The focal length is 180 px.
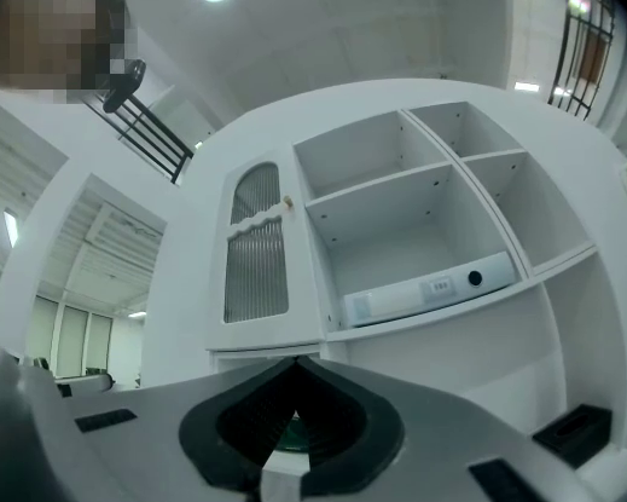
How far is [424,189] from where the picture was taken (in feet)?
1.48

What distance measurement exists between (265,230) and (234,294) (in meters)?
0.18

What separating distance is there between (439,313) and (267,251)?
37.7cm

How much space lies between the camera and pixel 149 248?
184.8cm

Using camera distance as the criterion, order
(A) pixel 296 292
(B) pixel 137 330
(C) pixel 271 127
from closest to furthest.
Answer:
(A) pixel 296 292
(C) pixel 271 127
(B) pixel 137 330

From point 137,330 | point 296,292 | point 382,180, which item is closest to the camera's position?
point 296,292

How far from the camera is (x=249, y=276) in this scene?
418mm

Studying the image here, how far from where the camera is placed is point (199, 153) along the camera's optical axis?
180.1 cm

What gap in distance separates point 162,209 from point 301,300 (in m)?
1.68

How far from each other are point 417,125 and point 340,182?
1.254 ft

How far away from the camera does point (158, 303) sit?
3.007 feet

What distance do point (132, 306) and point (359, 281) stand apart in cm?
553.5

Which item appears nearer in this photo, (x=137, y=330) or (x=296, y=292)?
(x=296, y=292)

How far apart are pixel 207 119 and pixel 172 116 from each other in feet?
4.40

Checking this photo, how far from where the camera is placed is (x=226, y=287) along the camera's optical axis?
16.68 inches

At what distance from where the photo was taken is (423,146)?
485 mm

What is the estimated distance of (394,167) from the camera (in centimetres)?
73.2

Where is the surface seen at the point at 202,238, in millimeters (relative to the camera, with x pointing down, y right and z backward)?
(-84, -677, -1003)

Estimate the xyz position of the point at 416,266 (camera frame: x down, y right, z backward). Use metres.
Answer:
(0.044, 0.319, -0.534)

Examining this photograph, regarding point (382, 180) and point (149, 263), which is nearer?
point (382, 180)

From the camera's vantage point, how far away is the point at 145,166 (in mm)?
1181

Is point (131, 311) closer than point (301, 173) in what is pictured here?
No

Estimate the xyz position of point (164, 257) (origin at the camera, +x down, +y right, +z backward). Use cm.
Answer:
(2.5, -109.3, -110.3)
